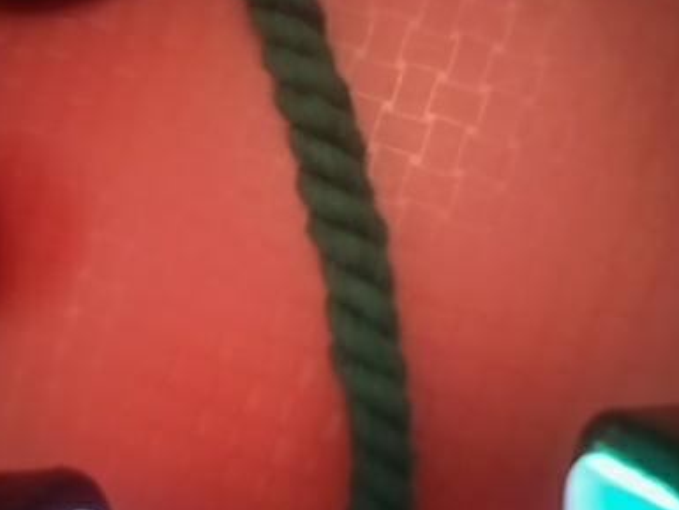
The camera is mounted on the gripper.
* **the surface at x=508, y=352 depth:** 11.1cm
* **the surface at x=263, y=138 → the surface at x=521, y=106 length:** 5.1cm
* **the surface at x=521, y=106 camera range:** 11.4cm
